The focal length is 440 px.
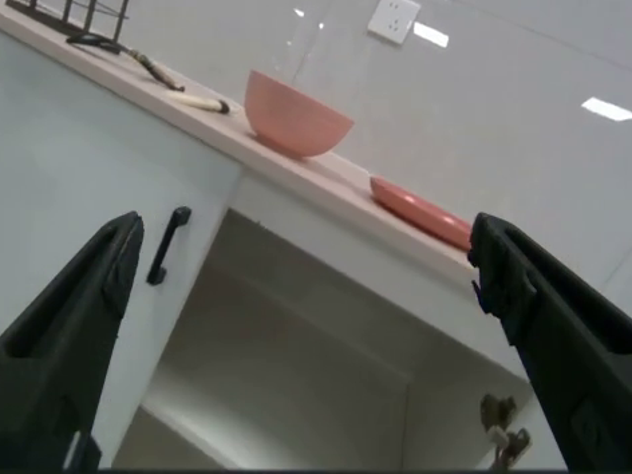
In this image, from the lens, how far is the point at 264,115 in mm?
503

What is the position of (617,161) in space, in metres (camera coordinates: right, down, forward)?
(0.565, -0.143, 0.865)

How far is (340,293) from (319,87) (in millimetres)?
470

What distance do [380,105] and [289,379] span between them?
0.609m

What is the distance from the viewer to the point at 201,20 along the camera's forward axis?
1.060 m

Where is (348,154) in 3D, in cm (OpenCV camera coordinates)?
(7.2, -18.9, 101.6)

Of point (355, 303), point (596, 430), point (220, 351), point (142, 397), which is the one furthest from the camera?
point (355, 303)

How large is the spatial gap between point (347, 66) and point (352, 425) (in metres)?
0.732

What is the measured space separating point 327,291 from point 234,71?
583mm

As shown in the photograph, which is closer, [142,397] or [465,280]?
[465,280]

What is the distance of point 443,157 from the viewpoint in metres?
0.953

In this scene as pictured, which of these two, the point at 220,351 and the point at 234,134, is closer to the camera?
the point at 234,134

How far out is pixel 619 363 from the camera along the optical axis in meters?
0.076

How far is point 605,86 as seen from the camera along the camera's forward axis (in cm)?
84.5

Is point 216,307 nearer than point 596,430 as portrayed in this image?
No

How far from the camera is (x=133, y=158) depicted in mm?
493

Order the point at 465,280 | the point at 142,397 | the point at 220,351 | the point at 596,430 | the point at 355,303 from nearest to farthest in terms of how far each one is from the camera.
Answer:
1. the point at 596,430
2. the point at 465,280
3. the point at 142,397
4. the point at 220,351
5. the point at 355,303

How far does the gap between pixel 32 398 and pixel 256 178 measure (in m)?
0.399

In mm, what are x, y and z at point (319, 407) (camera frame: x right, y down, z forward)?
(4, 277, 711)

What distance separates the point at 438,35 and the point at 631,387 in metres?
0.960

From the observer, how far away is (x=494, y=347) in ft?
1.344

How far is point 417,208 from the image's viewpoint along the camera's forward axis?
1.526ft

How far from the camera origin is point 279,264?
37.04 inches
